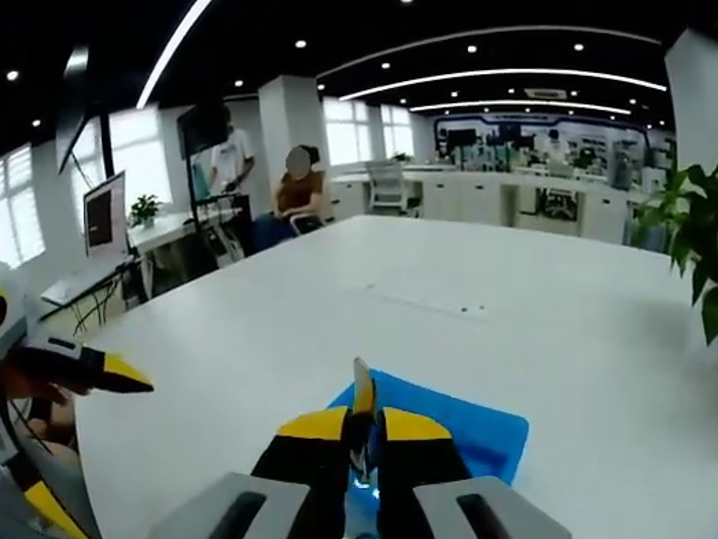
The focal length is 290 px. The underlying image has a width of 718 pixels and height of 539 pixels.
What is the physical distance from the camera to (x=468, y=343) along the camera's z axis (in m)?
0.377

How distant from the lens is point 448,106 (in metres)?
4.404

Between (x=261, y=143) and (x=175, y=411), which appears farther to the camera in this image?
(x=261, y=143)

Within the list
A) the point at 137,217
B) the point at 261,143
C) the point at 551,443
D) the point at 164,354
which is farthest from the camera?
the point at 261,143

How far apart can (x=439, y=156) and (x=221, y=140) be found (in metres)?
3.799

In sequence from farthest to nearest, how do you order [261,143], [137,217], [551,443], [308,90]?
[261,143]
[308,90]
[137,217]
[551,443]

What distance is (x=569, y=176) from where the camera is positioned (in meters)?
2.829

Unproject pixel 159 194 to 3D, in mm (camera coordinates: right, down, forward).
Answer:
(-2705, -999, 3168)

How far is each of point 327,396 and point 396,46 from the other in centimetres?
377.0

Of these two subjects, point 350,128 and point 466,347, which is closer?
point 466,347

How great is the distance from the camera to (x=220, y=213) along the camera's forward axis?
1.978 meters

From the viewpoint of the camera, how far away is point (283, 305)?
539 mm

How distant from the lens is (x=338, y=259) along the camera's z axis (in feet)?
2.438

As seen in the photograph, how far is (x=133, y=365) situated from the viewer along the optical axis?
1.230ft

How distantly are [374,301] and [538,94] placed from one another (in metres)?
4.721

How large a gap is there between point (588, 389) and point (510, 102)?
5.356m

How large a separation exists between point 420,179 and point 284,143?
2146 mm

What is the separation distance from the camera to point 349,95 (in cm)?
428.7

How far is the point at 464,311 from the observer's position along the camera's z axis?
0.453 m

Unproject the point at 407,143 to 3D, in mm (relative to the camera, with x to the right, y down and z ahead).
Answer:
(844, -2211, 4723)

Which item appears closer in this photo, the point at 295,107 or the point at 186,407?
the point at 186,407

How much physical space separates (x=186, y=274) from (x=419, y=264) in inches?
91.93

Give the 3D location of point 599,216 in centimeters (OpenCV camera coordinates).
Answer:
(179.5, -38.6, 159.0)
